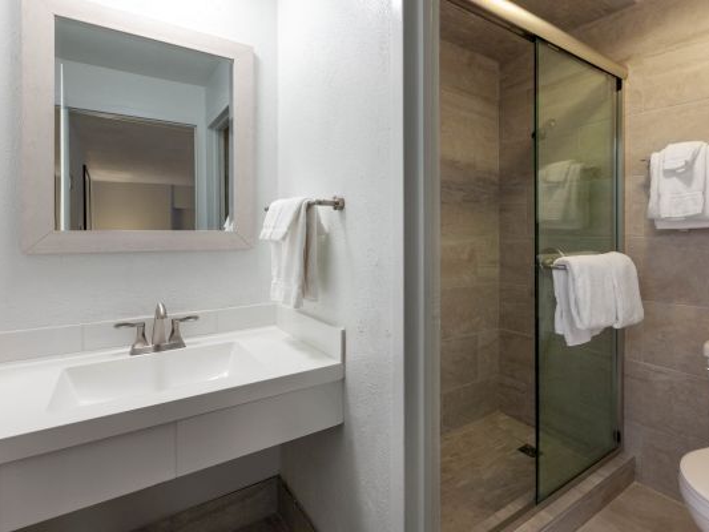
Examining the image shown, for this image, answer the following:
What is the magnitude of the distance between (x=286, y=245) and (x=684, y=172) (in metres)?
1.56

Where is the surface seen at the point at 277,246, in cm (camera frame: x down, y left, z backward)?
(-7, 26, -133)

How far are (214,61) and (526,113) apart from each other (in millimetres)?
1554

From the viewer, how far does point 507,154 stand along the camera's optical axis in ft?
6.92

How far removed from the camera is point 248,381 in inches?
40.5

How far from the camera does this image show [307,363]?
3.83 ft

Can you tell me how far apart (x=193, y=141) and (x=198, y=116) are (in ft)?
0.32

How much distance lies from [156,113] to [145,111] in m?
0.03

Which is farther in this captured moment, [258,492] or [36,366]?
[258,492]

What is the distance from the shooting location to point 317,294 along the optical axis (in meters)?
1.25

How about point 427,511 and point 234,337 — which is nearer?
point 427,511

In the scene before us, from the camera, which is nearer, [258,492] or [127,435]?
[127,435]

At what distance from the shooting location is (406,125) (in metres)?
0.91

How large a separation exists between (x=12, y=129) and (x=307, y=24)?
3.18ft

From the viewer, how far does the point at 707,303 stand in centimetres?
148

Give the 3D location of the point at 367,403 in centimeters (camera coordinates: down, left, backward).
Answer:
(39, -4, -108)

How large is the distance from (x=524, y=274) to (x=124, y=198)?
1.84 metres

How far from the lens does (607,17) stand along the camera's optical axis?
1.74m

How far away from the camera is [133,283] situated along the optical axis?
53.4 inches

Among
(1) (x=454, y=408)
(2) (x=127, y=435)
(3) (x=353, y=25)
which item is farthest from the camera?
(1) (x=454, y=408)

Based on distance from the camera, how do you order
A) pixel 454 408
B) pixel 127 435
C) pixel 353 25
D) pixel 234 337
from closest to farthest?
pixel 127 435
pixel 353 25
pixel 234 337
pixel 454 408

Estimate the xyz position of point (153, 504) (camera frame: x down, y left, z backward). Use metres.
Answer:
(0.84, 0.71, -1.38)

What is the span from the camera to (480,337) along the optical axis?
2.12 m
